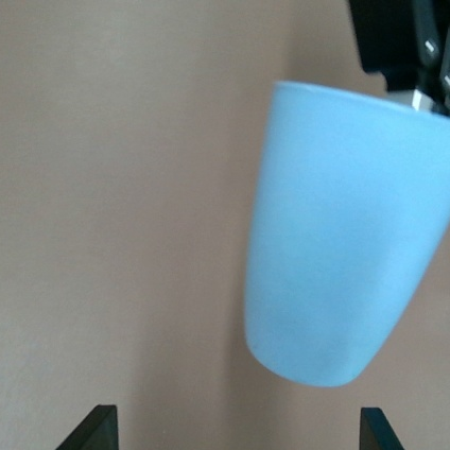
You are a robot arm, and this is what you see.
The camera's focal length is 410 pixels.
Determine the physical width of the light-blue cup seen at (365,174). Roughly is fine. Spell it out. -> Nine centimetres.
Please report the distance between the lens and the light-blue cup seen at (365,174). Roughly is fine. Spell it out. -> Seventeen centimetres.
